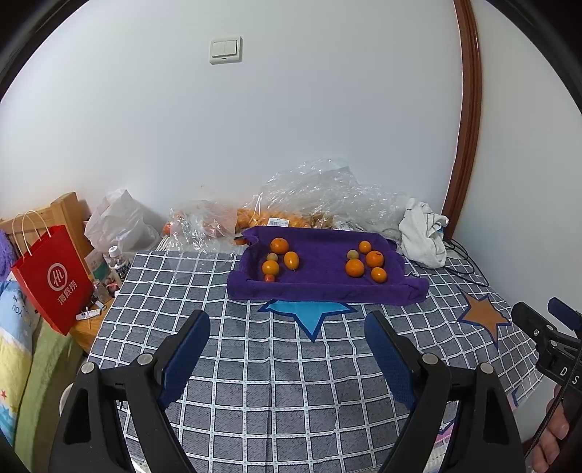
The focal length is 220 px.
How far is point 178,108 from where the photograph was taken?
1.599 feet

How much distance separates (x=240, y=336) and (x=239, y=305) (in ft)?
0.23

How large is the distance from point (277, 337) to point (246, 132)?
1.715ft

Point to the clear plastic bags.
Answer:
(320, 203)

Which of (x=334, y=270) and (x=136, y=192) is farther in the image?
(x=136, y=192)

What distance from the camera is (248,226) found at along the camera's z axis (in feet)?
2.03

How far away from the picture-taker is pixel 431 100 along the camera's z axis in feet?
1.58

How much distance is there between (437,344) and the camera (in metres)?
0.32

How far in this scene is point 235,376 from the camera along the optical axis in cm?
27.3

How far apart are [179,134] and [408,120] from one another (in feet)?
2.27

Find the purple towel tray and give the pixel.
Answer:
[327, 287]

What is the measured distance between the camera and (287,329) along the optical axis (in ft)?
1.15

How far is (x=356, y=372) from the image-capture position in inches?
11.24

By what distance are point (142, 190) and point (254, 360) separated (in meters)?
0.65

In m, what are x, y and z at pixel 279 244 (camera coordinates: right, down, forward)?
(-0.018, -0.017, 0.502)

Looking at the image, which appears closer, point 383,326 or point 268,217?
point 383,326

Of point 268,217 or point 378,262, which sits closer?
point 378,262

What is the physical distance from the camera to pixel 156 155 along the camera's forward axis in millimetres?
557

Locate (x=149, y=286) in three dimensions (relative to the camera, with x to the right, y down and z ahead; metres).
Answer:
(-0.285, 0.072, 0.398)
